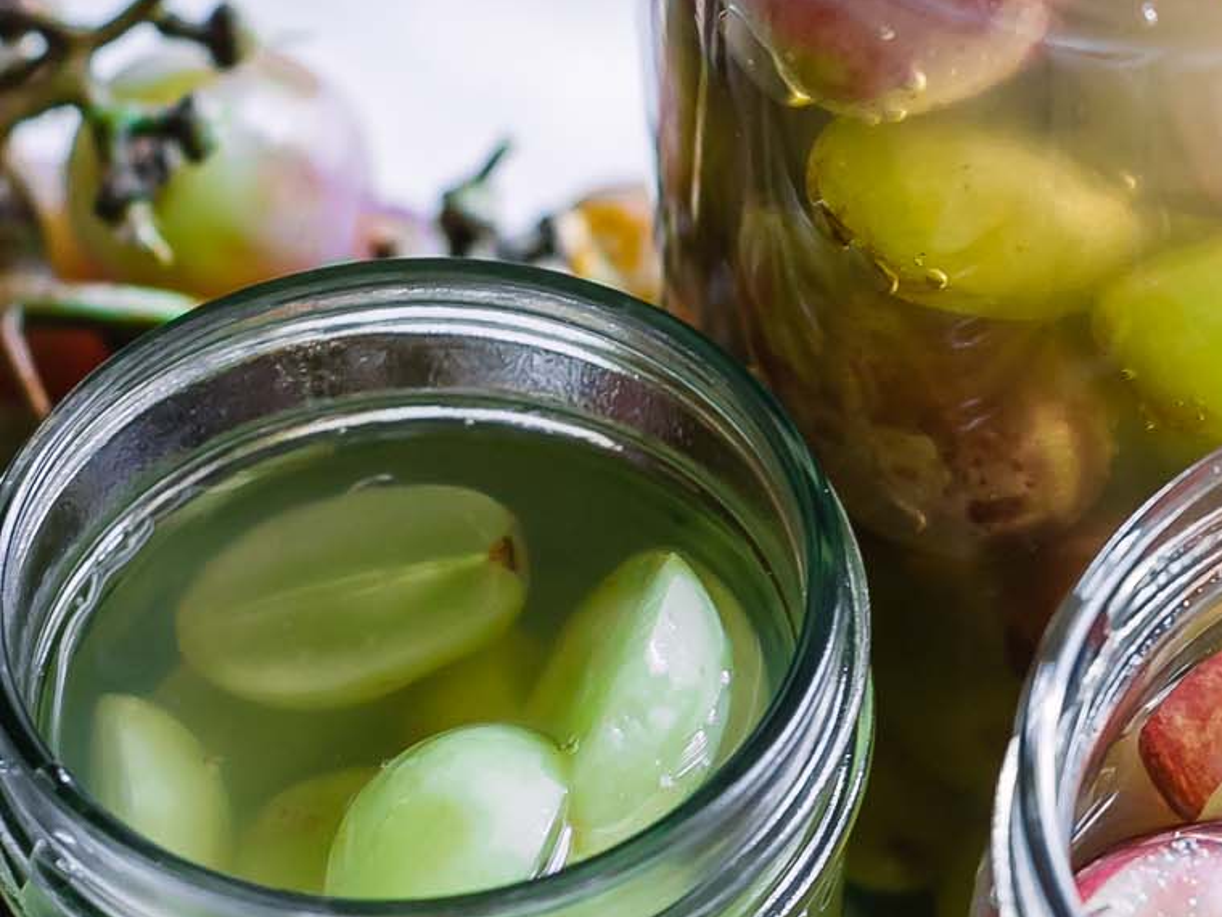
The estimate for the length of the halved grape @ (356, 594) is 28 mm.
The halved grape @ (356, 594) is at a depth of 451 mm.
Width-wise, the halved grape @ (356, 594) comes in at 16 mm.
